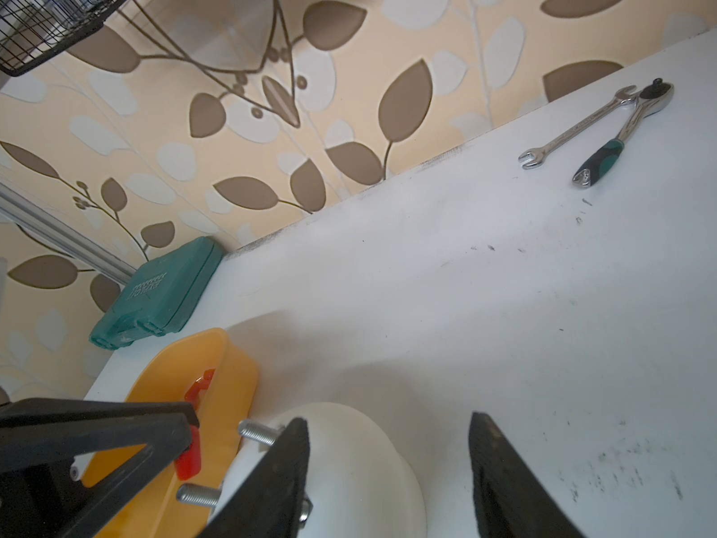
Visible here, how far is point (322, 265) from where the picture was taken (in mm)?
470

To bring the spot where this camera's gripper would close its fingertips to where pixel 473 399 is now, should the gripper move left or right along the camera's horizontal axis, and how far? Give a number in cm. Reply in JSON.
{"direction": "right", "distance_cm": 8.5}

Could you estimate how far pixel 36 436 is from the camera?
15.1 centimetres

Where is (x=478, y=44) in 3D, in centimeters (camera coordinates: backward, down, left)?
(-38.4, -28.0, -16.1)

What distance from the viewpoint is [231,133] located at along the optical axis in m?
0.514

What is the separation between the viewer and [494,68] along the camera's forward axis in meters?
0.400

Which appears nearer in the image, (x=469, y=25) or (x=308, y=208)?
(x=469, y=25)

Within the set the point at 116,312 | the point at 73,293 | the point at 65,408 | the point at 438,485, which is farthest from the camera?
the point at 73,293

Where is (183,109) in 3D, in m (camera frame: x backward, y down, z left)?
(-0.495, -0.234, 0.273)

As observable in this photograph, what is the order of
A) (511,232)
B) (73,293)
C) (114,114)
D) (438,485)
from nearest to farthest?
1. (438,485)
2. (511,232)
3. (114,114)
4. (73,293)

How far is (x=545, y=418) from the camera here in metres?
0.203

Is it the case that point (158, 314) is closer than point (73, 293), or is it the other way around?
point (158, 314)

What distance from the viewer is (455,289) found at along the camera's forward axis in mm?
307

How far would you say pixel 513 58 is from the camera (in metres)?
0.388

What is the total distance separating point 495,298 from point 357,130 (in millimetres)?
340

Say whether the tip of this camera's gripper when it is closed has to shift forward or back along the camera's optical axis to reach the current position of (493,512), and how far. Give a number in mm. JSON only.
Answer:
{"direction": "back", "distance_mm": 19}

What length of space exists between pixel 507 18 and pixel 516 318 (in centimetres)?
35.9

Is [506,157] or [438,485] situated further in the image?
[506,157]

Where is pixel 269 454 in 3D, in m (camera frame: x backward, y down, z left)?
(-0.080, 0.044, 0.022)

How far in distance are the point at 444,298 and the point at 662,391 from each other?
0.173 m

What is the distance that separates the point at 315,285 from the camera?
450 mm

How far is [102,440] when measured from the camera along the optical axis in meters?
0.161

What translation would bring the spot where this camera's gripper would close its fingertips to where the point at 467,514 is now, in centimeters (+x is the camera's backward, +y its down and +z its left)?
(-10.4, 10.5, -6.4)

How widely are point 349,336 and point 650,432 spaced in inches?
10.34

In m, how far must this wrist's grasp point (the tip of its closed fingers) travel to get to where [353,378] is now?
0.227

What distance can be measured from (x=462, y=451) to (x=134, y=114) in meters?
0.635

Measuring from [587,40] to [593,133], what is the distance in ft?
0.460
